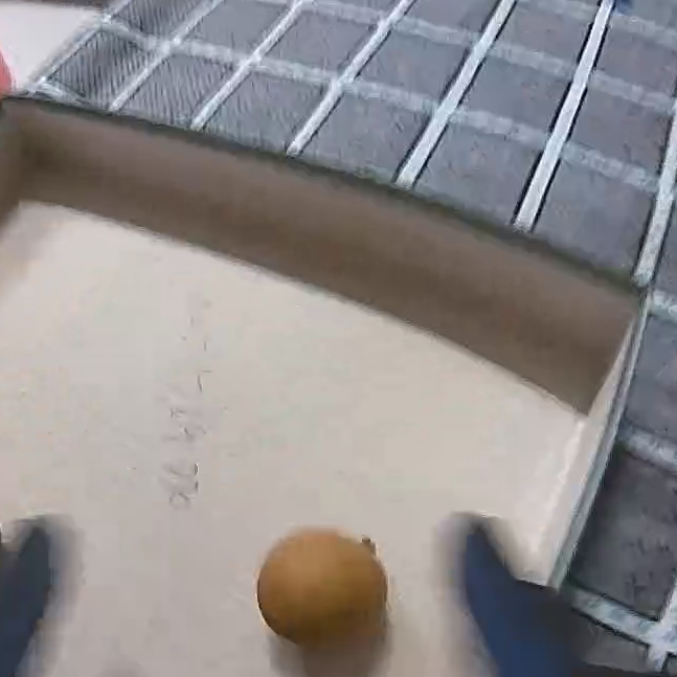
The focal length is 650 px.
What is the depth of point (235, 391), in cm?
16.4
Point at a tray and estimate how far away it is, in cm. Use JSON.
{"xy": [229, 381], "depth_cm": 16.6}
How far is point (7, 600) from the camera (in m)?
0.092
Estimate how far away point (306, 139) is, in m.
0.202
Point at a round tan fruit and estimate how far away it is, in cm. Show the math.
Location: (323, 585)
Edges: (255, 589), (387, 589)
Apparent size = 387 − 255 = 132 px
Physical size ≈ 2.6 cm
Distance = focal length × physical size / apparent size = 650 × 2.6 / 132 = 12.8 cm
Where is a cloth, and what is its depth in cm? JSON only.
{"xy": [480, 67], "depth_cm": 20.2}
